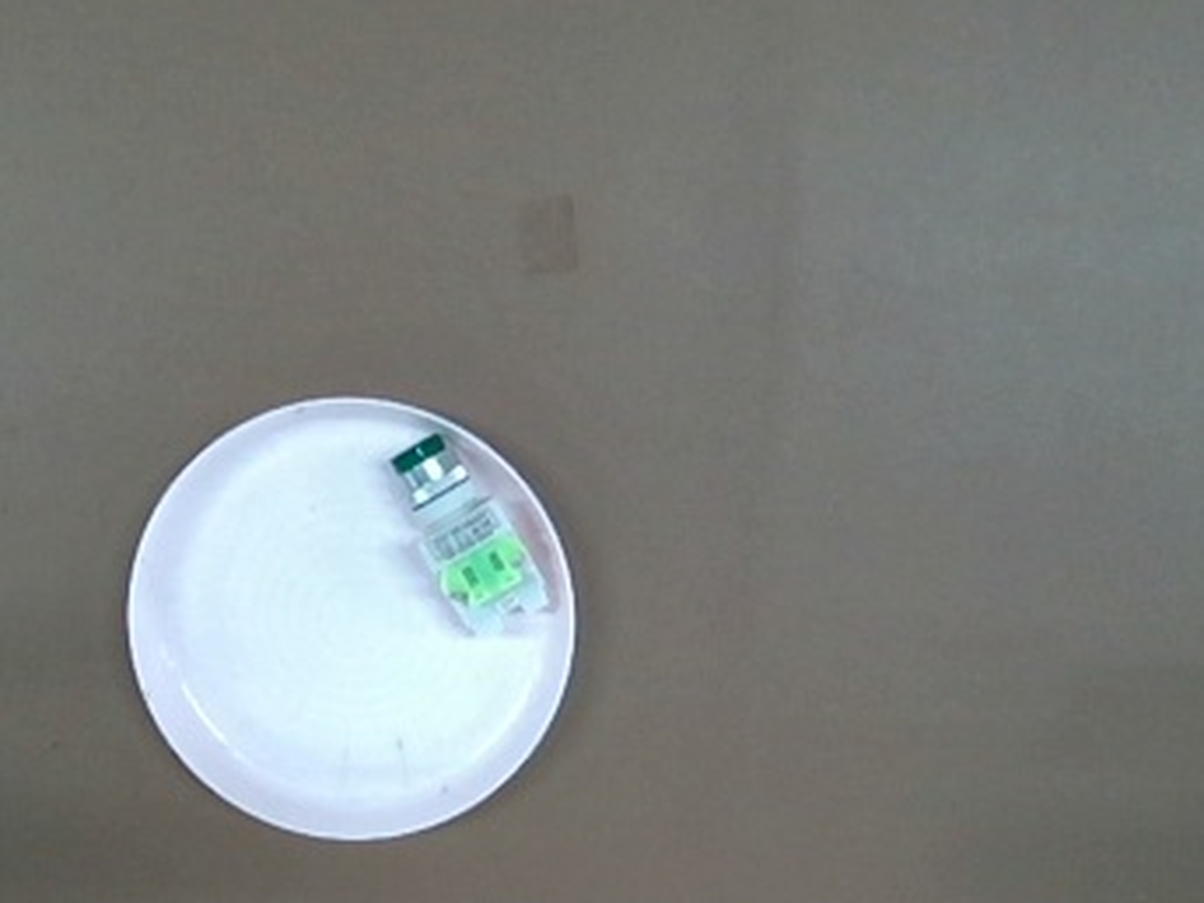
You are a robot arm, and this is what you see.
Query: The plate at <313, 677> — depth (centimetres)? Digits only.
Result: 58.1
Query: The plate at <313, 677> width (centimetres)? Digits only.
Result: 18.6
